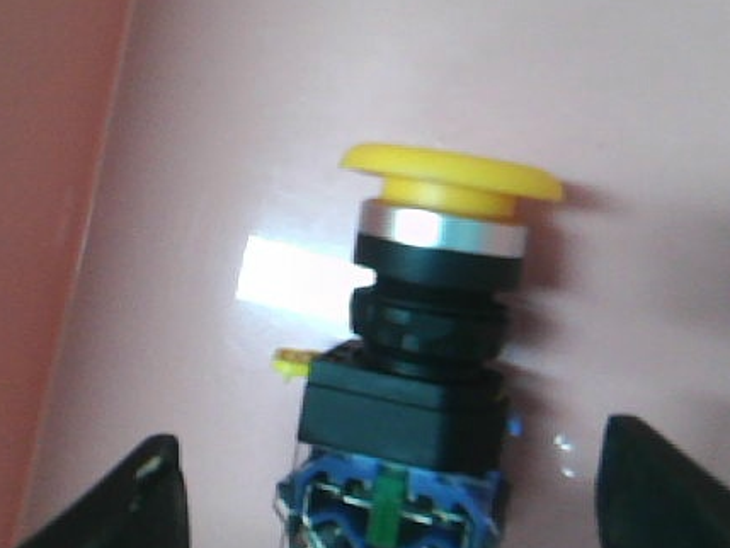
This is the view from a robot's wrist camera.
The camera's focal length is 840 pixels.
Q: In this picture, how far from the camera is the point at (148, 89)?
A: about 0.175 m
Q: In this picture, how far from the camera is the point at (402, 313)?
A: about 0.133 m
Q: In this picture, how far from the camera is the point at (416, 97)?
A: about 0.166 m
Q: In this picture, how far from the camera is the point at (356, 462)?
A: about 0.136 m
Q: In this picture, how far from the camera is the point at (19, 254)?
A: about 0.159 m
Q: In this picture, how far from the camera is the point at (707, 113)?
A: about 0.156 m
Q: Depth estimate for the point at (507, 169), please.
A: about 0.131 m
